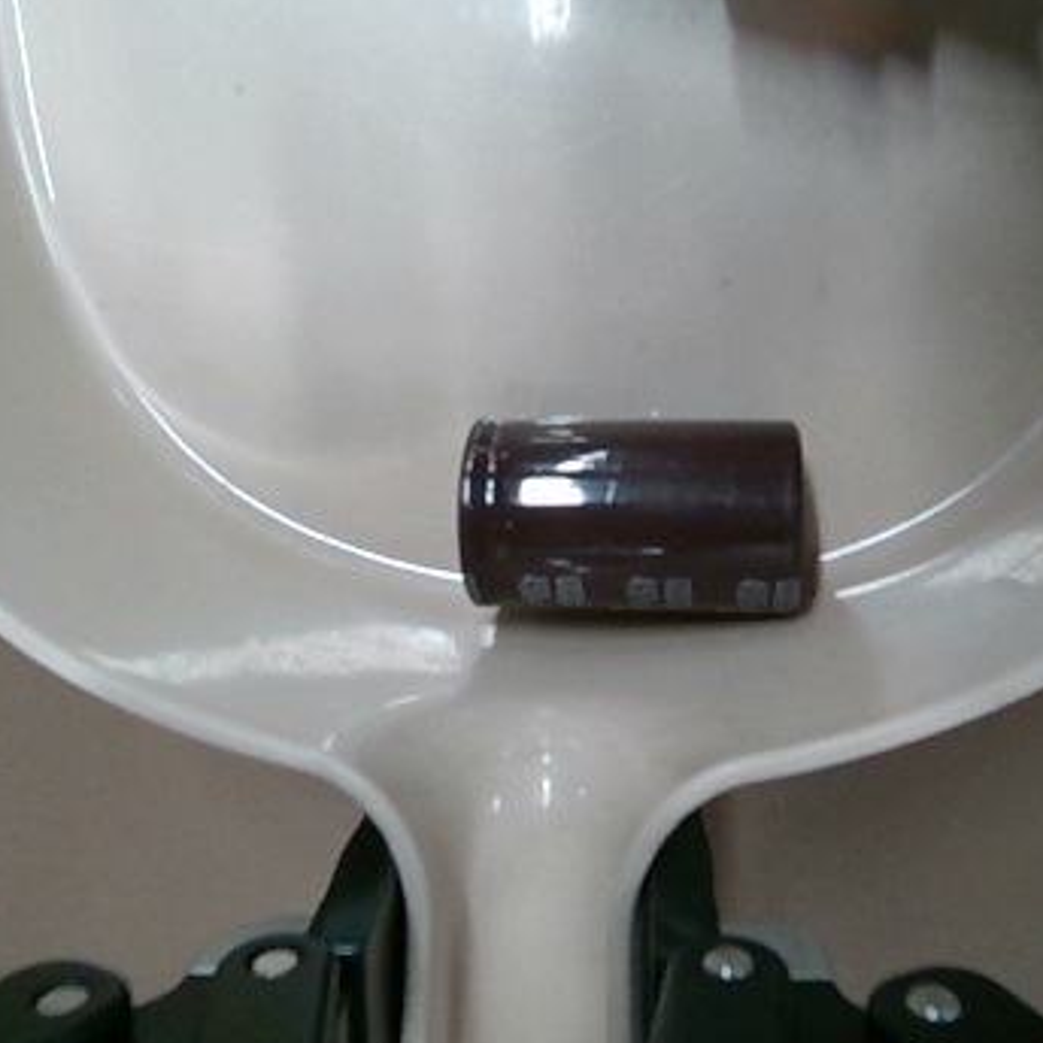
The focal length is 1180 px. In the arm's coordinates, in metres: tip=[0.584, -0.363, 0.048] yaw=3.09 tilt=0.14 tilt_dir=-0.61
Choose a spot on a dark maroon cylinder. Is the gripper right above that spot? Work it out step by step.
Dark maroon cylinder: at (635, 519)
Where the gripper would land: (530, 918)
Offset right in the picture ≈ 0.013 m
Offset up in the picture ≈ 0.055 m
Picture right, in the arm's axes = (cos(yaw), sin(yaw)) = (cos(3.09), sin(3.09)) = (-0.999, 0.052)
Picture up, in the arm's axes = (-sin(yaw), cos(yaw)) = (-0.052, -0.999)
Move = offset right * picture right + offset up * picture up = 0.013 * (-0.999, 0.052) + 0.055 * (-0.052, -0.999) = (-0.016, -0.054) m
Target = tip + move = (0.584, -0.363) + (-0.016, -0.054) = (0.568, -0.417) m
Distance to move = sqrt((-0.016)^2 + (-0.054)^2) = 0.056 m
Lined up (within 0.02 m)? 0.056 >= 0.02, so no
